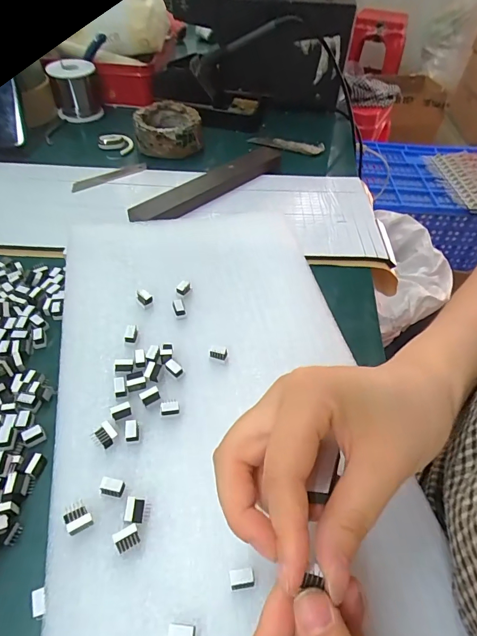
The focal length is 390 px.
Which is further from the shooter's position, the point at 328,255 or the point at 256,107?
the point at 256,107

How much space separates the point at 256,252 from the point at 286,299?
63 mm

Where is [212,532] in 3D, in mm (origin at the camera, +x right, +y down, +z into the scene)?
(-14, 117, 214)

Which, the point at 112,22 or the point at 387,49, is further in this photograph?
the point at 387,49

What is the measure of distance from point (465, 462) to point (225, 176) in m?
0.366

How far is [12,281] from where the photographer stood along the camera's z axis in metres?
0.338

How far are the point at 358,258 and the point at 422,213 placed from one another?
2.588ft

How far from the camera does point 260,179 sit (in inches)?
18.36

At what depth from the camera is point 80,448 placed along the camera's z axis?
0.237 m

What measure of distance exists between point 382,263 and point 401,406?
0.239 metres

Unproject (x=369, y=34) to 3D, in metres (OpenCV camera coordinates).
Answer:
(0.709, -1.533, 2.121)

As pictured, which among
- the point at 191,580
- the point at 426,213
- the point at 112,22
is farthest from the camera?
the point at 426,213

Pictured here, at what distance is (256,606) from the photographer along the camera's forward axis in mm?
195

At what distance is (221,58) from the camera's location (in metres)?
0.525

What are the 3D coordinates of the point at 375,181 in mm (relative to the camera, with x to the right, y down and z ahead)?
(386, -386, 1105)

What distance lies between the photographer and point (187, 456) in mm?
244

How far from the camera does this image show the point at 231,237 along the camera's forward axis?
380 mm

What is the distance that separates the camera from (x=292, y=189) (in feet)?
1.524

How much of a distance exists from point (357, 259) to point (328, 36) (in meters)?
0.363

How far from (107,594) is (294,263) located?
282 mm

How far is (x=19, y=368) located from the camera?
287 mm

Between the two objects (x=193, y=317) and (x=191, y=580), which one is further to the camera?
(x=193, y=317)

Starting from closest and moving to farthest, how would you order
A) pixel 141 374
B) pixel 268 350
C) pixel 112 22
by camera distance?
1. pixel 141 374
2. pixel 268 350
3. pixel 112 22
